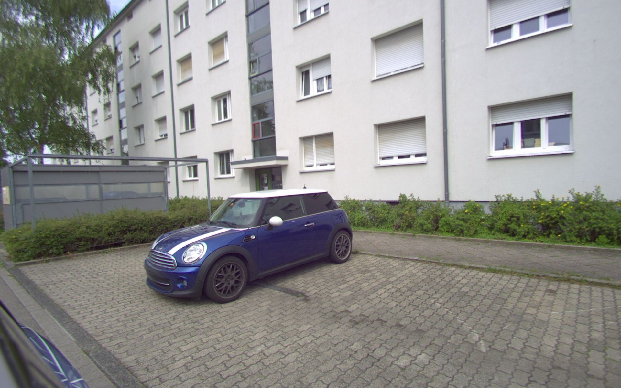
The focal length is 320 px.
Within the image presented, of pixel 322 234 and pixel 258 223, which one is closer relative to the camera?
pixel 258 223

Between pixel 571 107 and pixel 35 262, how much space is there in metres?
12.4

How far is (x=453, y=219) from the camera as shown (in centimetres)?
777

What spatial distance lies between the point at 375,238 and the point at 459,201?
295 centimetres

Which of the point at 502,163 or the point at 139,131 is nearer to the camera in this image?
the point at 502,163

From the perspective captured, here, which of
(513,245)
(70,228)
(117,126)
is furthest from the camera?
(117,126)

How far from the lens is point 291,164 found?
1315cm

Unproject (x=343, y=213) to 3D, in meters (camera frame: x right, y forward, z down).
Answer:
(0.70, 6.03, 0.37)

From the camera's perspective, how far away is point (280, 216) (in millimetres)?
4799

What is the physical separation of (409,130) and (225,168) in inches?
394

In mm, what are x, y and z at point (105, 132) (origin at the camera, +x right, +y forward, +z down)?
(-17005, 27424, -4984)

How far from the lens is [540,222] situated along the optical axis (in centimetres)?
703

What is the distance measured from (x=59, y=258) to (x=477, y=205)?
31.8ft

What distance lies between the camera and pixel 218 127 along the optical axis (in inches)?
647

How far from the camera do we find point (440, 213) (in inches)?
328

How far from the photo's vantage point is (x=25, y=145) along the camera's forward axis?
18.5m

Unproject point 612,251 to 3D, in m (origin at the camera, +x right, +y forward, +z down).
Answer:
(5.29, 5.57, 0.97)

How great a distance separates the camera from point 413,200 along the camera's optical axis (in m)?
9.56

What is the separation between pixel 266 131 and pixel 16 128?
12.9m

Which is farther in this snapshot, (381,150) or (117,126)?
(117,126)

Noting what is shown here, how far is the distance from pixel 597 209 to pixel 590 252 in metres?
1.19

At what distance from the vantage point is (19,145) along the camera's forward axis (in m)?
16.5

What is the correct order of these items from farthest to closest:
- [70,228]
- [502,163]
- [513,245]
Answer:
[502,163] > [70,228] > [513,245]
